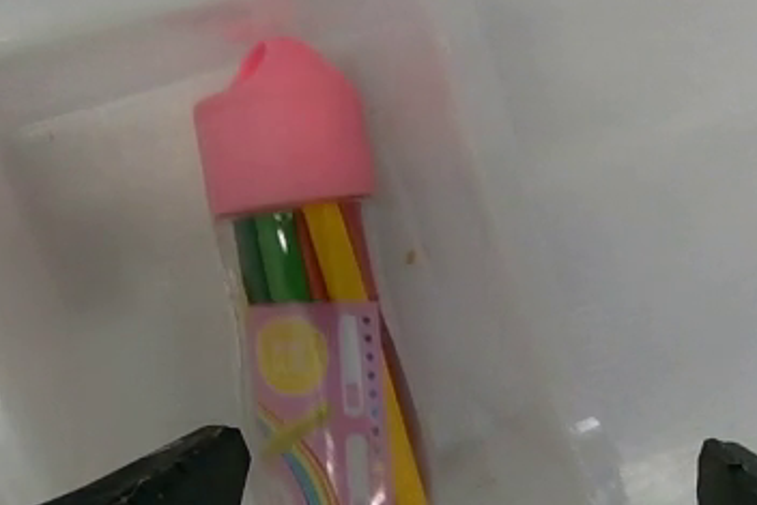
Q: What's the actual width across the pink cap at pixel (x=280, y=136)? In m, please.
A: 0.039 metres.
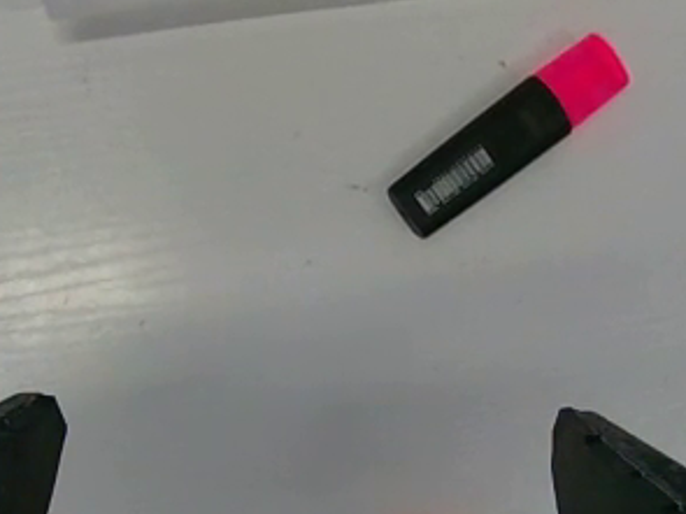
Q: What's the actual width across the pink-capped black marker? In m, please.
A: 0.025 metres.
